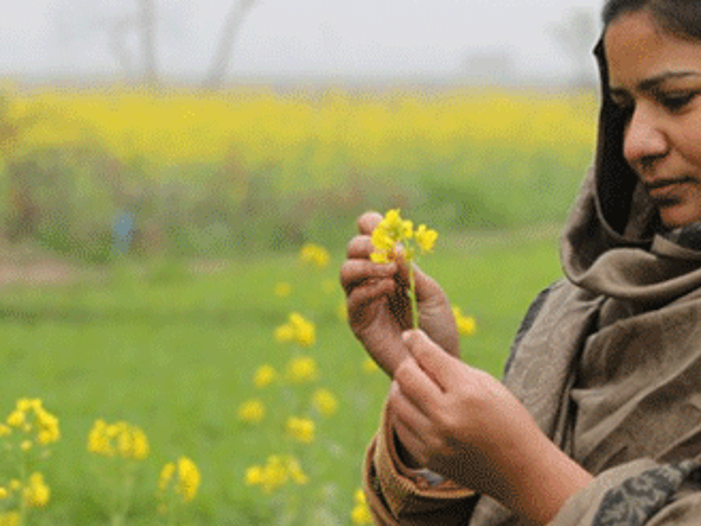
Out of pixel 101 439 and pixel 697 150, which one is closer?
pixel 697 150

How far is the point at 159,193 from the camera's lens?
101ft

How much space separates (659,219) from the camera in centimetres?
401

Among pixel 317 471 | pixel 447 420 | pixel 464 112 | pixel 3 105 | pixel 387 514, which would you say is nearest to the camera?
pixel 447 420

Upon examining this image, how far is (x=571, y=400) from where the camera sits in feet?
12.7

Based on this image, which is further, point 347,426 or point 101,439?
point 347,426

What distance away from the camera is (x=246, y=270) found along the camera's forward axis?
2667cm

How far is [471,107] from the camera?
5046 cm

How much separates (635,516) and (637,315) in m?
0.51

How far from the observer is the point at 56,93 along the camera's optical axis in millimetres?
49492

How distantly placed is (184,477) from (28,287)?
18405 millimetres

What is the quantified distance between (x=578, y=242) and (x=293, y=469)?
4498 mm

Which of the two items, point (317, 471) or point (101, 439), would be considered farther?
point (317, 471)

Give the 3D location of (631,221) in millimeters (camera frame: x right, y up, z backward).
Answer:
(345, 51, -4030)

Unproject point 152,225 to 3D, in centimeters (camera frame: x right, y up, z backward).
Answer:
(-177, 33, -2942)

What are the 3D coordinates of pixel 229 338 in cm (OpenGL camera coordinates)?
(-74, -47, -2022)

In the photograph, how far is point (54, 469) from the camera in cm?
1350

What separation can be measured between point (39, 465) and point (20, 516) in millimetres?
6803

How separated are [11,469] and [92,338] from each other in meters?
7.50

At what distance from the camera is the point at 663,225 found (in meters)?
3.96

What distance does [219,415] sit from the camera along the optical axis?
51.6 feet

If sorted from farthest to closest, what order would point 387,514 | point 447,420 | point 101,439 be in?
1. point 101,439
2. point 387,514
3. point 447,420

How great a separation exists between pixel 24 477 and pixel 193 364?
12.7m
